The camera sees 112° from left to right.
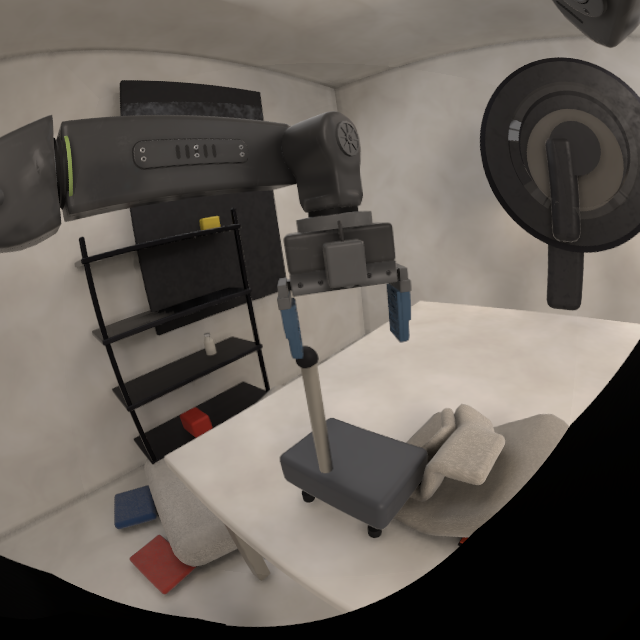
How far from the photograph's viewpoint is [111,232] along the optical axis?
5.147ft

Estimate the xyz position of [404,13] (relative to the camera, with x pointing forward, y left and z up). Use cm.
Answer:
(142.3, -55.4, 201.1)

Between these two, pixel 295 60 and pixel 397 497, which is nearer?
pixel 397 497

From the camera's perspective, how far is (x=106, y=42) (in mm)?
1150

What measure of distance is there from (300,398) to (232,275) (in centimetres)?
128.9

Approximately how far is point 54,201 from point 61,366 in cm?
184.2

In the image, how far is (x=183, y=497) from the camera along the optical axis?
51.30 inches

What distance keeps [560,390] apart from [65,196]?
48.24 inches

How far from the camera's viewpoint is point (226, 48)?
66.58 inches

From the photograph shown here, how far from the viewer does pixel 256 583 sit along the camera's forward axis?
102.7 cm

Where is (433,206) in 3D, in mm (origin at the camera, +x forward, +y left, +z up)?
(2633, -995, 995)

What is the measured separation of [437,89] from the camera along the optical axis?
2186 millimetres

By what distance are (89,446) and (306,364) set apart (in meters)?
1.883

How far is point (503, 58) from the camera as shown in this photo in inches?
67.45

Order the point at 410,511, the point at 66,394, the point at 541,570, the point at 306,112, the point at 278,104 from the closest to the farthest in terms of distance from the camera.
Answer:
the point at 541,570 → the point at 410,511 → the point at 66,394 → the point at 278,104 → the point at 306,112

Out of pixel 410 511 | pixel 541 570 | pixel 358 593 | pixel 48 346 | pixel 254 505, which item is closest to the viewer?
pixel 541 570

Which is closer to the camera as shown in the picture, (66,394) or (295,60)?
(66,394)

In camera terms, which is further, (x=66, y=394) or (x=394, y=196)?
(x=394, y=196)

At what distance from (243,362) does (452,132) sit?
253.4cm

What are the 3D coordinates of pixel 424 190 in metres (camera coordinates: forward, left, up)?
(2.634, -0.923, 1.143)

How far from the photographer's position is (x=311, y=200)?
0.270m

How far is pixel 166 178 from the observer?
19.8 centimetres

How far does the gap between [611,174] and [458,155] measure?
146.4cm
